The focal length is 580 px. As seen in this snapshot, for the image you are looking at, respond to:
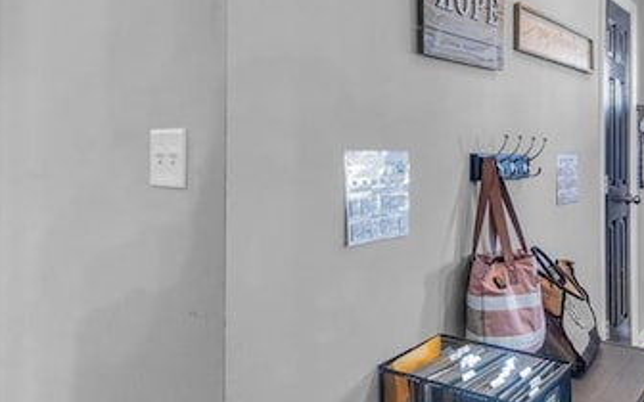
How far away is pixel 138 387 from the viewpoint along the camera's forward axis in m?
1.27

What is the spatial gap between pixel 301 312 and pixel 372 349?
11.4 inches

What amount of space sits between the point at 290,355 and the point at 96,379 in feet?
1.66

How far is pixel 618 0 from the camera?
123 inches

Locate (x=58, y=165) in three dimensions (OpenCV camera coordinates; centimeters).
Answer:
(-67, -9, 146)

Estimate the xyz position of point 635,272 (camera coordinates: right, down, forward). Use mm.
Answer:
(1857, 418, 3601)

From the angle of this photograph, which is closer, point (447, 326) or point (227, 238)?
point (227, 238)

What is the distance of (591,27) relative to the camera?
2746 millimetres

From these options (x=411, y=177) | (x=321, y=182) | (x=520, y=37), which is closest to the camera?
(x=321, y=182)

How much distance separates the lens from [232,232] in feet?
3.52

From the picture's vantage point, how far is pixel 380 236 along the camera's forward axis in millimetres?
1431

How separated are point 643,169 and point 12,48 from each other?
3474mm

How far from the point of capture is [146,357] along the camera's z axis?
49.0 inches

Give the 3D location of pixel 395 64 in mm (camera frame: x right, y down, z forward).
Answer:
(183, -346, 1457)

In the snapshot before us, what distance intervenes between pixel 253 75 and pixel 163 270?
435mm

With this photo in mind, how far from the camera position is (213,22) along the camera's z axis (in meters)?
1.05

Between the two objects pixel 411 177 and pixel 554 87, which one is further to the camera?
pixel 554 87

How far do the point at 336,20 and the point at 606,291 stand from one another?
2476 millimetres

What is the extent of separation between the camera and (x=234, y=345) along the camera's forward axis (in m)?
1.09

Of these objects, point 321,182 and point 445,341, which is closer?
point 321,182

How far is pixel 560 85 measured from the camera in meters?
2.44

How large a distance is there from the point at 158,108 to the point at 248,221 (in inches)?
12.3

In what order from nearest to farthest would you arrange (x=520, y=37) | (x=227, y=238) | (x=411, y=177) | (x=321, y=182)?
(x=227, y=238) → (x=321, y=182) → (x=411, y=177) → (x=520, y=37)
